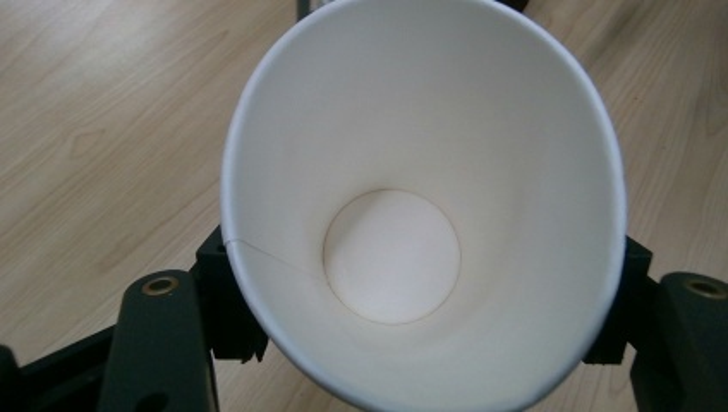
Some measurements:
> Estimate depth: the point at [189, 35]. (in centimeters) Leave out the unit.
22.5
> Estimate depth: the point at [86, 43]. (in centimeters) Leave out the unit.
21.3
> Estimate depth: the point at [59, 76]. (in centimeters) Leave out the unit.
20.3
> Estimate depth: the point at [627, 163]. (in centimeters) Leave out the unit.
22.6
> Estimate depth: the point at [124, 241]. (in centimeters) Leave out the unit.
17.5
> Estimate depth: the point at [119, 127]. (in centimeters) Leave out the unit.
19.6
